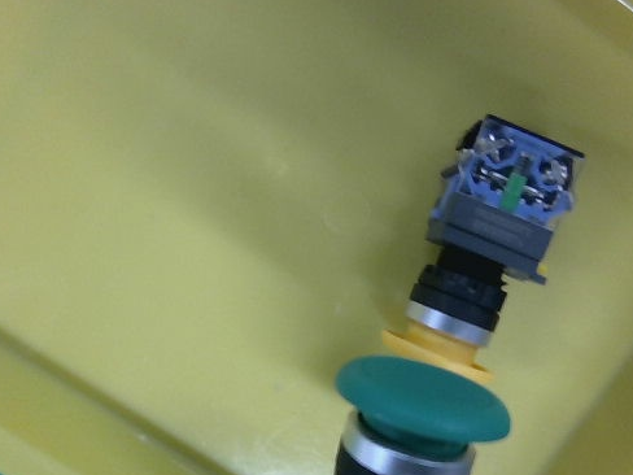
Prompt: How long would the green-capped button be if I held it up to a ruler? [metres] Answer in JSON.
Response: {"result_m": 0.039}

